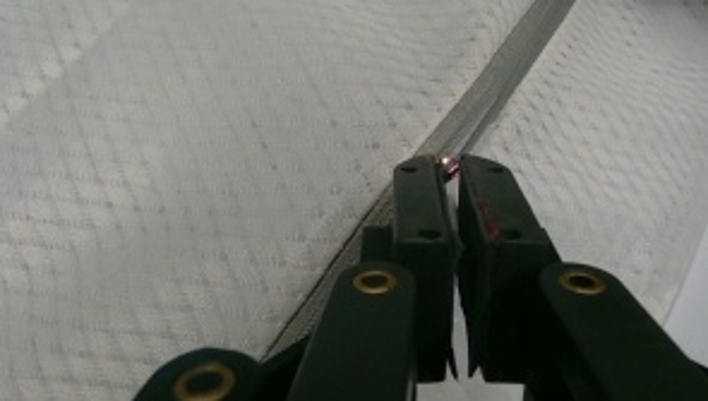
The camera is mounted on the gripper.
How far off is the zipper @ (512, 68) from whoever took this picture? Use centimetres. 18.5 cm, roughly.
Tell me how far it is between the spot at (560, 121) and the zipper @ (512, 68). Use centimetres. approx 2.6 cm
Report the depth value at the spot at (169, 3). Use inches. It's 7.3 in away.
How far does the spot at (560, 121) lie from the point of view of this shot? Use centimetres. That's 17.7 cm.
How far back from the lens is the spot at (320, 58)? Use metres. I'd estimate 0.170 m.
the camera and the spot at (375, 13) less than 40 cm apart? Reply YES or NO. YES
